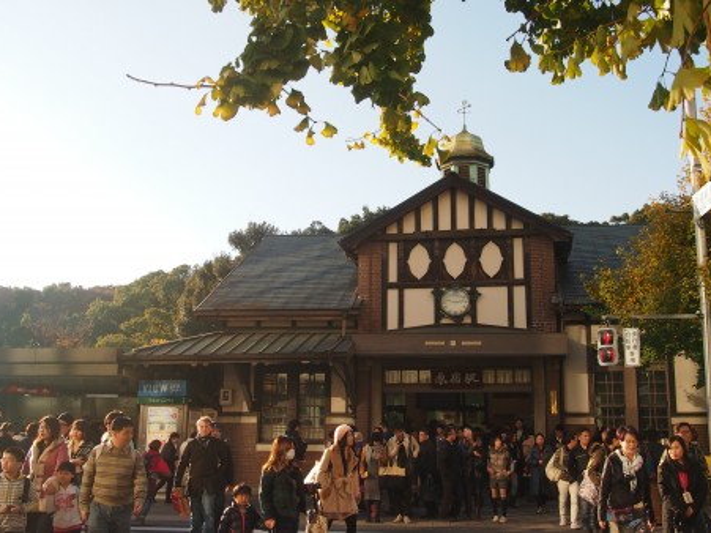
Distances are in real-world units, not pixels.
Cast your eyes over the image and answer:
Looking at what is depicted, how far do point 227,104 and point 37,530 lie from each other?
549 centimetres

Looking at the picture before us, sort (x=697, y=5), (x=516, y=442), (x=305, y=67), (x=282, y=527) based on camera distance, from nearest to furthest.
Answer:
1. (x=697, y=5)
2. (x=305, y=67)
3. (x=282, y=527)
4. (x=516, y=442)

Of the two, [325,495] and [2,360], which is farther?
[2,360]

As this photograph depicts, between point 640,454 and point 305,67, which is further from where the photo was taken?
point 640,454

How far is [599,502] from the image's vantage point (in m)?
9.05

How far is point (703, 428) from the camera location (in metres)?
20.8

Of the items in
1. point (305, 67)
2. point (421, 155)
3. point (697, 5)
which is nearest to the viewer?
point (697, 5)

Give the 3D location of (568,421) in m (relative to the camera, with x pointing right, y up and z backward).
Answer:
(5.42, -3.96, -21.09)

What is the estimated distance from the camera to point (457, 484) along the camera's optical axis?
16307 millimetres

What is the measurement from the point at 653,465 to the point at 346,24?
7.34 metres

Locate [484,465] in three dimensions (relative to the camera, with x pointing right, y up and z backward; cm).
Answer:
(270, -416, -1734)

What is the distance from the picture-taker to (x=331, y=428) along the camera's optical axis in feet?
72.3

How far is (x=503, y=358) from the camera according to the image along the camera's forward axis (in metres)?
21.4

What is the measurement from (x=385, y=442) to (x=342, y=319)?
6.19m

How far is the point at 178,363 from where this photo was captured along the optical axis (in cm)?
2115

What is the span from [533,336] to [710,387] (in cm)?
628

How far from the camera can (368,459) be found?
16.0 meters

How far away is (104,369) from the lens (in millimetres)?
22571

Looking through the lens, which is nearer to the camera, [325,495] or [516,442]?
[325,495]

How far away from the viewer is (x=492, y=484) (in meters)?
16.3

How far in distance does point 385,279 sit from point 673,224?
7872 millimetres

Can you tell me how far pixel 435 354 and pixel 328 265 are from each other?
22.8ft

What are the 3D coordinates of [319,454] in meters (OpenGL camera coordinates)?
(-0.96, -5.00, -22.26)
